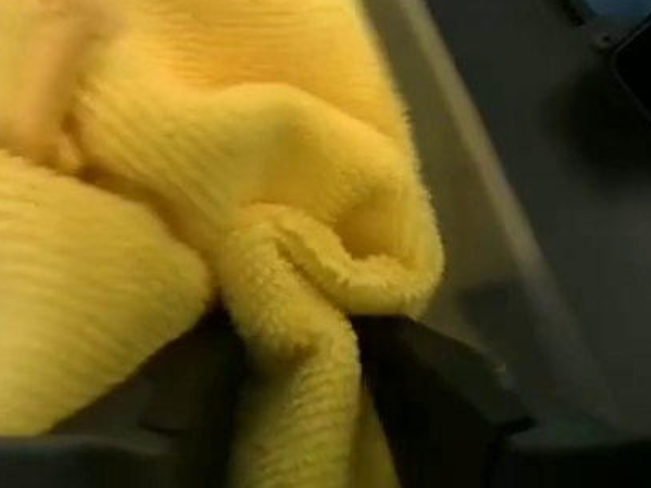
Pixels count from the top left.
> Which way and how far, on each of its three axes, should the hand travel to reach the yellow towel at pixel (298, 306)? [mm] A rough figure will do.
Left 3 mm; up 16 mm; back 18 mm.
